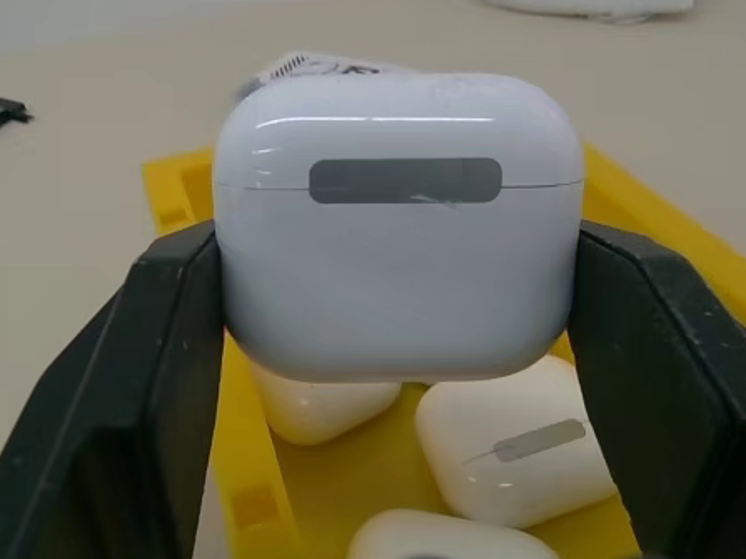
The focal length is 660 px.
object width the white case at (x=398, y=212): 1.9 inches
